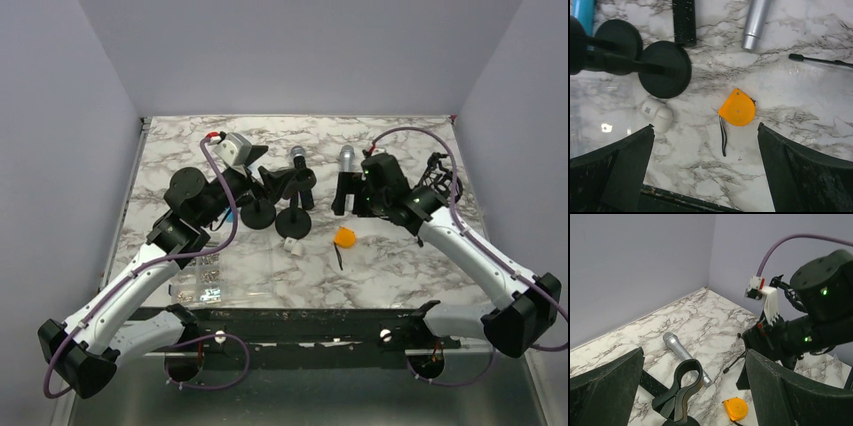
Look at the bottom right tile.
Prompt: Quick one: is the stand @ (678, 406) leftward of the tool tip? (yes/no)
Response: yes

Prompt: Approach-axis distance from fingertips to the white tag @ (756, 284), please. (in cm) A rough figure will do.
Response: 16 cm

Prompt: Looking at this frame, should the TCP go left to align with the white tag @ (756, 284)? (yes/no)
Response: no

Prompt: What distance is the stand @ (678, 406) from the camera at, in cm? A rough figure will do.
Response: 27 cm

